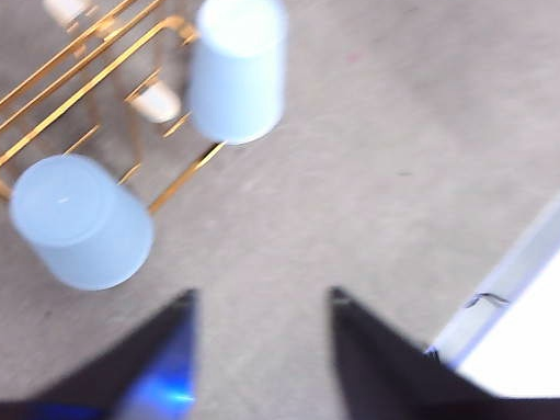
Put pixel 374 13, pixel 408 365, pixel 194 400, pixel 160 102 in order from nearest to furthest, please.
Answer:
pixel 408 365
pixel 160 102
pixel 194 400
pixel 374 13

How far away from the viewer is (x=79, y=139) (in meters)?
0.45

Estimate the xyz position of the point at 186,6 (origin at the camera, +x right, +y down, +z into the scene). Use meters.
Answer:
(-0.095, -0.208, 0.503)

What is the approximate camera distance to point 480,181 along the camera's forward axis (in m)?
0.51

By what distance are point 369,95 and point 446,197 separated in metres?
0.13

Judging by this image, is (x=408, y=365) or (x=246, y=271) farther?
(x=246, y=271)

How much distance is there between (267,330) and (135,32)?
31.5 cm

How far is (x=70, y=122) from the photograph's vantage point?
1.493 ft

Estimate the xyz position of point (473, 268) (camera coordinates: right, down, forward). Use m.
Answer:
(0.186, 0.056, 0.488)

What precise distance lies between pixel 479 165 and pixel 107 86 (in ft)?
1.24

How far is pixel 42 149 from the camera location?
0.45 meters

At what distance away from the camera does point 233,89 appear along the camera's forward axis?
366 mm

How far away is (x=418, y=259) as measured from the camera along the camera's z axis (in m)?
0.48

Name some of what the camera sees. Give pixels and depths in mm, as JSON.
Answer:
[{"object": "rack", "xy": [185, 173], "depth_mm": 459}]

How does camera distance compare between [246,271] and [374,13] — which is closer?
[246,271]

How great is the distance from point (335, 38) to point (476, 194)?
21.4 centimetres

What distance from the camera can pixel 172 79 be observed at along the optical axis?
0.48 metres

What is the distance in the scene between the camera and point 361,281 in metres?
0.47
